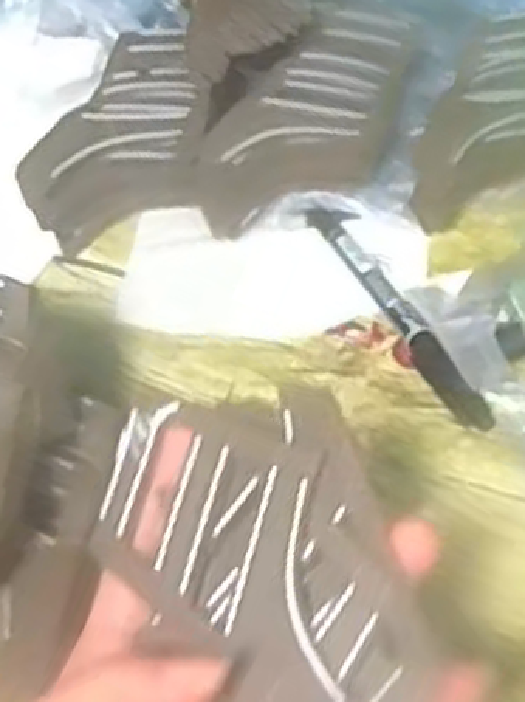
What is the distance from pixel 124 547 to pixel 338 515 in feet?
0.196

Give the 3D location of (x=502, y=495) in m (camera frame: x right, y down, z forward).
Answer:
(0.088, 0.053, 0.444)

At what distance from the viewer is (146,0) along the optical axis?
0.594 m

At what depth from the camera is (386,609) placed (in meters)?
0.316

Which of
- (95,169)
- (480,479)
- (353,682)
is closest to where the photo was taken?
(353,682)

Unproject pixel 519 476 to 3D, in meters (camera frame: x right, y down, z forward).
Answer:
(0.095, 0.046, 0.447)

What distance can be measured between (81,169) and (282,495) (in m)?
0.227

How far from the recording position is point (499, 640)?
0.412 metres

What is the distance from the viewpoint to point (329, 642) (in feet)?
1.025

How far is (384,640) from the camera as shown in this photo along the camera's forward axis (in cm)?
31.6

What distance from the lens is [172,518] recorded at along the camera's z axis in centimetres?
33.7

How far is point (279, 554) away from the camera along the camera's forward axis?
321 mm

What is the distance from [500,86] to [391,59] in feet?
0.159

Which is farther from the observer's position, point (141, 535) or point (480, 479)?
point (480, 479)

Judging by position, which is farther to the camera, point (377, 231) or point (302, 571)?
point (377, 231)

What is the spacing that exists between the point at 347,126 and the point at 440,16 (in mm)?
81

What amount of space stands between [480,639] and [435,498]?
56 mm

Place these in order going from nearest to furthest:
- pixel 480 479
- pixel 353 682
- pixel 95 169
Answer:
pixel 353 682 → pixel 480 479 → pixel 95 169

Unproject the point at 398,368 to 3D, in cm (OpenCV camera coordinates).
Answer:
(5.4, 0.7, 48.7)

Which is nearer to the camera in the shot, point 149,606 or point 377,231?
point 149,606

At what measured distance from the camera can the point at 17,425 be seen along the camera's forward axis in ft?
1.300

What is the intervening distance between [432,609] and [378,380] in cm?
10.2

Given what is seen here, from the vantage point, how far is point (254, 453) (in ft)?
1.103
